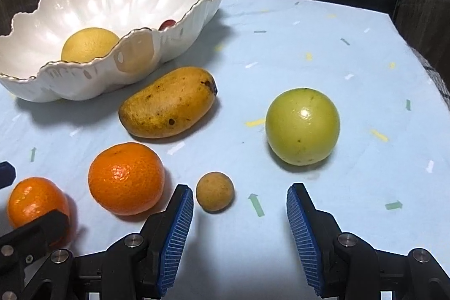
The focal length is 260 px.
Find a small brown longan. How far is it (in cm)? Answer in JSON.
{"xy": [215, 192], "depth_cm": 14.1}
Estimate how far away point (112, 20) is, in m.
0.318
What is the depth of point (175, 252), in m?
0.087
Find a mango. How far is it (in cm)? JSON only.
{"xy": [168, 106], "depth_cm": 17.0}
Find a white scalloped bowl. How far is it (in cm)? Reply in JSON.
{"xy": [131, 3], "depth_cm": 32.7}
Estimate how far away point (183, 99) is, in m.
0.173
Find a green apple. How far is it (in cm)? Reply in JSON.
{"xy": [302, 119], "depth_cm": 14.5}
